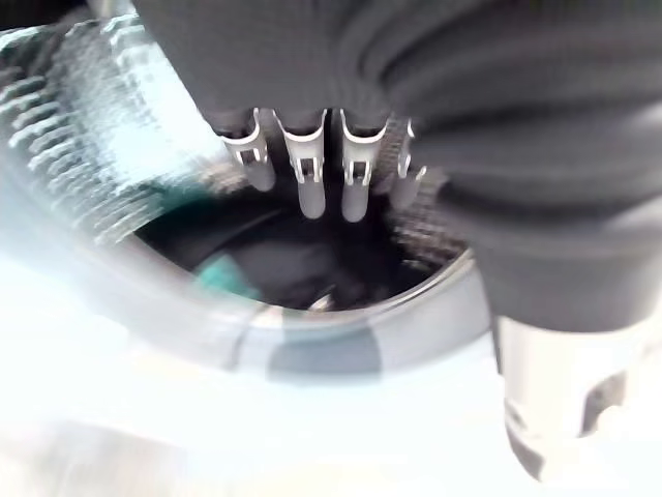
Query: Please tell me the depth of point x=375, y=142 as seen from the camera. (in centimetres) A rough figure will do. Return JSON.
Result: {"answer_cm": 14}
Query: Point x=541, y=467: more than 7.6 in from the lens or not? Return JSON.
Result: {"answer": false}
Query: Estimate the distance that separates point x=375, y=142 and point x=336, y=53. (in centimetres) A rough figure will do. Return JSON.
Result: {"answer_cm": 8}
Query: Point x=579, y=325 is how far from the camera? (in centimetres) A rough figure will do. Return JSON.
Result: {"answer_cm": 6}
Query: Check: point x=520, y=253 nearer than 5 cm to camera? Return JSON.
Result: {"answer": false}
